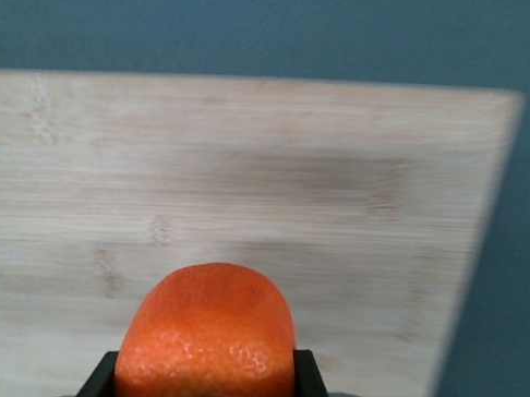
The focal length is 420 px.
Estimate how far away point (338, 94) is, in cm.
20.8
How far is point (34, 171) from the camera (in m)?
0.227
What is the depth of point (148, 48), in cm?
21.1
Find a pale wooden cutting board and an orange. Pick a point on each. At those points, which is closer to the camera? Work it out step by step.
Pale wooden cutting board: pixel (55, 191), depth ≈ 23.1 cm
Orange: pixel (205, 364), depth ≈ 12.5 cm
Comparison: 12.5 < 23.1
Answer: orange
